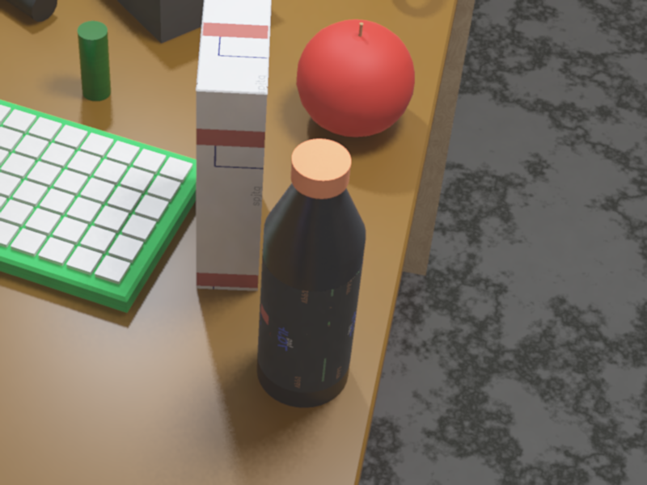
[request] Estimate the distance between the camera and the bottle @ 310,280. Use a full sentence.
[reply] The bottle @ 310,280 has a depth from the camera of 74.6 cm.
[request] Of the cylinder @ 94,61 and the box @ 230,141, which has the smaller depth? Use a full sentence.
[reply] Of the two, the cylinder @ 94,61 and the box @ 230,141, the one nearest the camera is the box.
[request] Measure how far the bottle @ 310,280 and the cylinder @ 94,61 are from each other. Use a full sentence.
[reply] The cylinder @ 94,61 lies at a distance from the bottle @ 310,280 of about 30.4 cm.
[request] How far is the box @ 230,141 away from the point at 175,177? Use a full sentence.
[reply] The segment joining the box @ 230,141 and the point at 175,177 has a length of 14.1 cm.
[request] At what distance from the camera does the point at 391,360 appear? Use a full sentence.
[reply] The estimated depth of the point at 391,360 from the camera is 189.8 cm.
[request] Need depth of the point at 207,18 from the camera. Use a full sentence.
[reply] The camera sees the point at 207,18 at a depth of 80.6 cm.
